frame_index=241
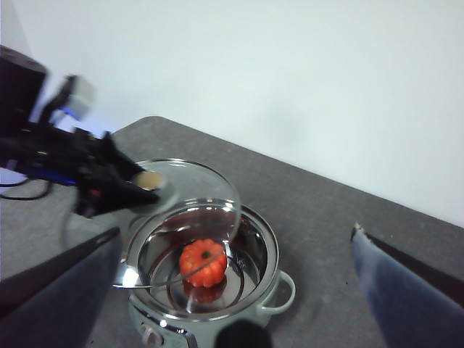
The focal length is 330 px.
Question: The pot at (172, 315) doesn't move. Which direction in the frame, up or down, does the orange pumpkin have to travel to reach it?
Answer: Down

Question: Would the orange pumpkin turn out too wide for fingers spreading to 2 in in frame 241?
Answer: Yes

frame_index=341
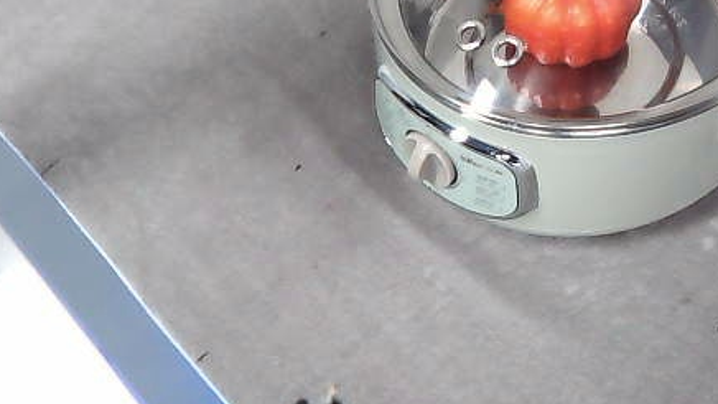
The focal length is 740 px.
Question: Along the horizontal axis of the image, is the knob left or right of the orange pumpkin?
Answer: Left

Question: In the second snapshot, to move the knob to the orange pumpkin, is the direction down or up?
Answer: Up

